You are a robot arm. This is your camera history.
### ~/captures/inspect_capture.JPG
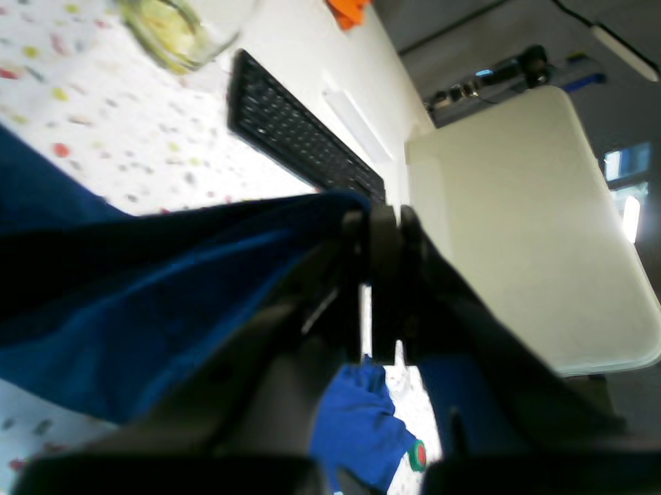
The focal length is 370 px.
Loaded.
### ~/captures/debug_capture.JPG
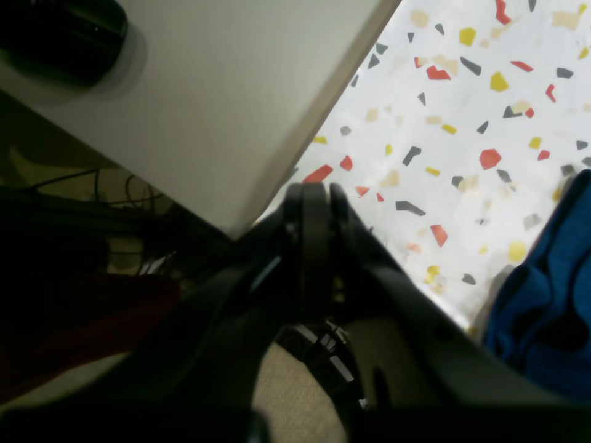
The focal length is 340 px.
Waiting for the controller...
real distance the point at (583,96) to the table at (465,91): 7.4 centimetres
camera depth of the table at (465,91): 21.6 centimetres
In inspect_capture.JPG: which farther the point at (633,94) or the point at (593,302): the point at (633,94)
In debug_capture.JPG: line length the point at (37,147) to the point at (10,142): 10.8 centimetres
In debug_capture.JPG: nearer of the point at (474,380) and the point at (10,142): the point at (474,380)
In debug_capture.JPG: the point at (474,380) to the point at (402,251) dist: 16.7 centimetres
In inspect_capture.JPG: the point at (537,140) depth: 86.3 centimetres
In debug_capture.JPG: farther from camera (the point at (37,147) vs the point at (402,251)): the point at (37,147)
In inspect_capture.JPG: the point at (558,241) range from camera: 73.9 centimetres
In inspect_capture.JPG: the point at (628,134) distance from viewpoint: 242.2 centimetres
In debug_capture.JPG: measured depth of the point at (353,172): 21.7 centimetres
